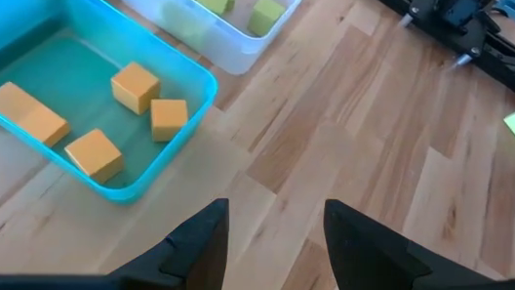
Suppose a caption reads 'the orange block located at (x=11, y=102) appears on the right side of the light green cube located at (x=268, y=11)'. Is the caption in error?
yes

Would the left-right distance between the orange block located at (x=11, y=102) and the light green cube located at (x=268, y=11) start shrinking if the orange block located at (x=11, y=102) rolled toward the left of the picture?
no

